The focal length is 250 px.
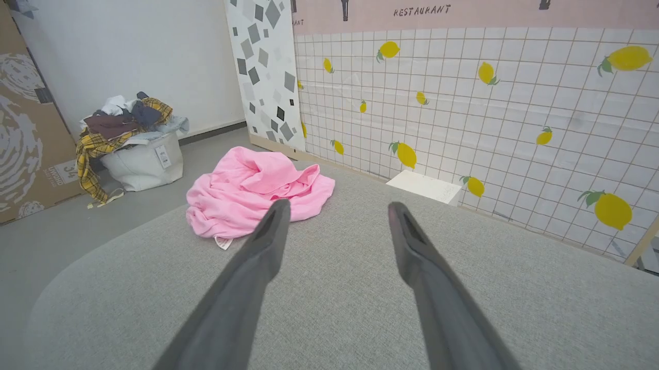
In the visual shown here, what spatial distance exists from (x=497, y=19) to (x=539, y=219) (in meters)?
0.574

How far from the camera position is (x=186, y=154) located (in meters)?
1.725

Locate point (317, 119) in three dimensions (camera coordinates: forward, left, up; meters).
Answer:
(1.208, 0.056, 0.307)

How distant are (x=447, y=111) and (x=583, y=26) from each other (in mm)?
353

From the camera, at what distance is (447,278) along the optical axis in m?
0.072

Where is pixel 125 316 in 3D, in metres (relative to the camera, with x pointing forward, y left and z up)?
(0.263, 0.217, -0.142)

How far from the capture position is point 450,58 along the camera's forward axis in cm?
73.8

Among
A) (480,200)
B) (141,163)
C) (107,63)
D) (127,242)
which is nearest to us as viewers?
(127,242)

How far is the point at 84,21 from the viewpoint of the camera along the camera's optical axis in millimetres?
1256

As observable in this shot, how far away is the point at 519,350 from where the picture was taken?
0.205 metres

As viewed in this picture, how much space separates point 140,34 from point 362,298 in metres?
1.925

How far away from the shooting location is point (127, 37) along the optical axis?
140.9 centimetres

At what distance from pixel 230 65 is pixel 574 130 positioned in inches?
77.22

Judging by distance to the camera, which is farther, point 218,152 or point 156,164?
point 218,152

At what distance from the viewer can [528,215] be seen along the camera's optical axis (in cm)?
76.2

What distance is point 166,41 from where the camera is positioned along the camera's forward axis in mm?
1543

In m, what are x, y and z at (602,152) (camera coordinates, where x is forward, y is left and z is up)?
(0.591, -0.663, 0.077)

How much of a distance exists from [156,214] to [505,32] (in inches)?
56.12

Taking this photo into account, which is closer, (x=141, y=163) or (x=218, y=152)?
(x=141, y=163)

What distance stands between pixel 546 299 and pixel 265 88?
4.634ft

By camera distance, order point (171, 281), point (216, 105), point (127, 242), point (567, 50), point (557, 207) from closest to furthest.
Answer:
point (171, 281) → point (127, 242) → point (567, 50) → point (557, 207) → point (216, 105)

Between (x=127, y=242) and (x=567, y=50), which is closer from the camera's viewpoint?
(x=127, y=242)

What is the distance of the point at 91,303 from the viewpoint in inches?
11.18
